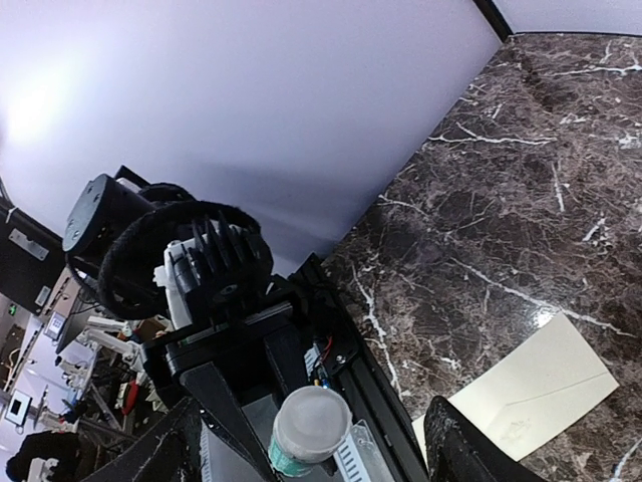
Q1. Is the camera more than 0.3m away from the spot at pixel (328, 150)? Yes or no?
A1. yes

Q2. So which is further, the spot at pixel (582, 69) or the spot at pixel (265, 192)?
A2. spot at pixel (265, 192)

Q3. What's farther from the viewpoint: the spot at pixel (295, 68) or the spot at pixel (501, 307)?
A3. spot at pixel (295, 68)

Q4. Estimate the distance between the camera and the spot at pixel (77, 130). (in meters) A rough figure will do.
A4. 0.52

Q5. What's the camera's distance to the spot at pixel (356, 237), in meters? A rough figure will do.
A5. 0.68

